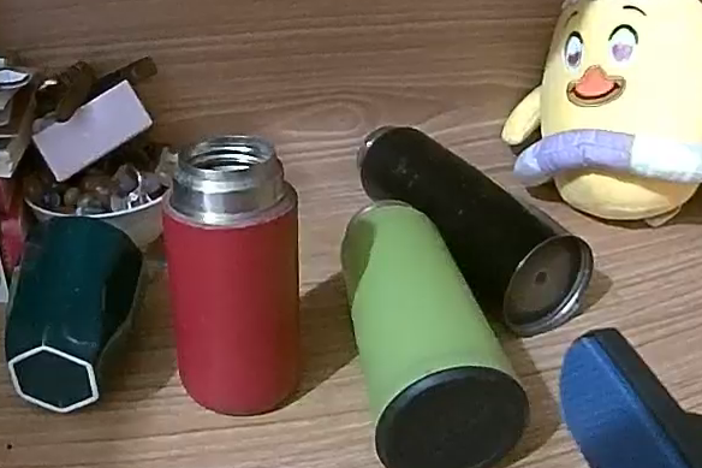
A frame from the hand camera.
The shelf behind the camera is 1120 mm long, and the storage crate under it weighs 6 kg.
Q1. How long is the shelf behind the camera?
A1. The shelf behind the camera is 1120 mm long.

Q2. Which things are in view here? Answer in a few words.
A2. Flasks, dark green cup, plush toy, bowl, pale box

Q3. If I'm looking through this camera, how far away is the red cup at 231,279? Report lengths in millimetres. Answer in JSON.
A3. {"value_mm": 317}

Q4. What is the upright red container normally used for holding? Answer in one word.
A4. Drinks

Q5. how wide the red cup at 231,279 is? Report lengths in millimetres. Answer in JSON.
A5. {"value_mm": 59}

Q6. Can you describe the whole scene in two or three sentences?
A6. Several drink containers are set out on a wood-grain surface: an upright red one with an open metal neck, and light green, black and dark green ones lying down. A yellow plush toy with an orange beak sits at the upper right, and a bowl of small items with a pale box on top is at the left. Part of a blue object, likely the gripper, shows at the lower right.

